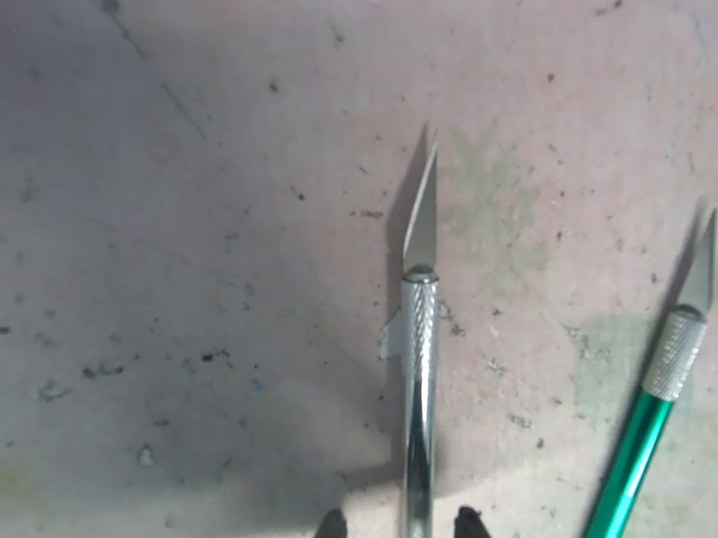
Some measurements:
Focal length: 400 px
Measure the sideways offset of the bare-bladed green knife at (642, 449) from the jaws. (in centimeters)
6.1 cm right
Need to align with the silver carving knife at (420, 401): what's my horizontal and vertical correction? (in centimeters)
0.4 cm right, 2.6 cm up
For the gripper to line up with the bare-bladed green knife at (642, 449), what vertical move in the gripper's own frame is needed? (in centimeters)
0.7 cm up
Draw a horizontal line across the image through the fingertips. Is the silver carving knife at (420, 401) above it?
yes
